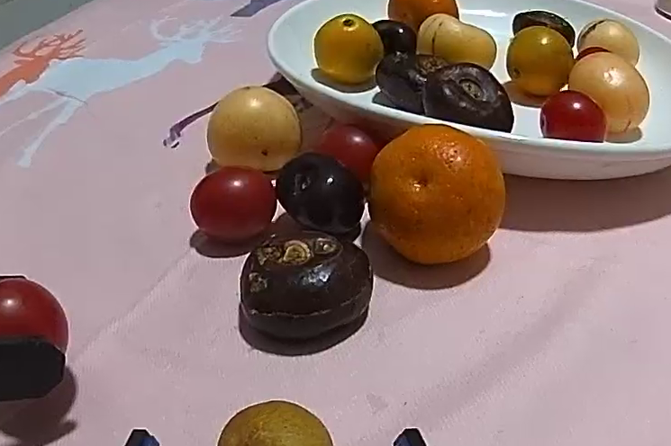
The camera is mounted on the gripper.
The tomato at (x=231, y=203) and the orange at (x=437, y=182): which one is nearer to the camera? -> the orange
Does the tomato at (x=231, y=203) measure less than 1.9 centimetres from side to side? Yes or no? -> no
